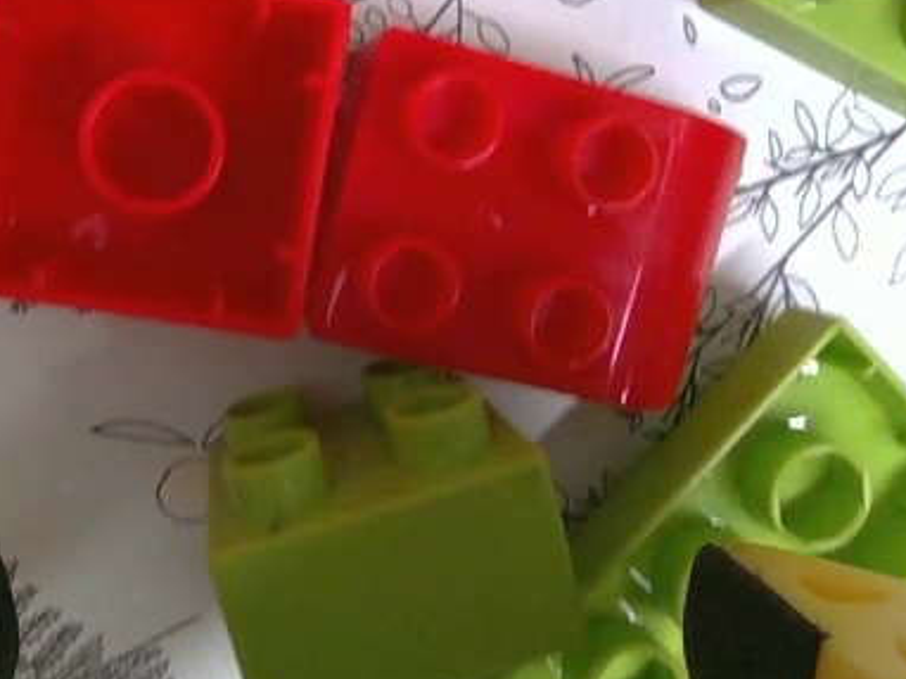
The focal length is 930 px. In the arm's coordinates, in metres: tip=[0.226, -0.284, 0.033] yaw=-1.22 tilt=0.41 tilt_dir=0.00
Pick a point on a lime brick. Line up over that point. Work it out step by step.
Lime brick: at (383, 573)
Spot straight below the gripper: (348, 591)
Error right in the picture ≈ 0.002 m
Error up in the picture ≈ 0.006 m
Picture right, in the arm's axes = (cos(yaw), sin(yaw)) = (cos(-1.22), sin(-1.22)) = (0.344, -0.939)
Picture up, in the arm's axes = (-sin(yaw), cos(yaw)) = (0.939, 0.344)
Move = error right · picture right + error up · picture up = 0.002 · (0.344, -0.939) + 0.006 · (0.939, 0.344) = (0.006, 0.000) m
Target = tip + move = (0.226, -0.284) + (0.006, 0.000) = (0.232, -0.284) m
Length of the move = √(0.006² + 0.000²) = 0.006 m
Lined up already (within 0.02 m)? 0.006 < 0.02, so yes
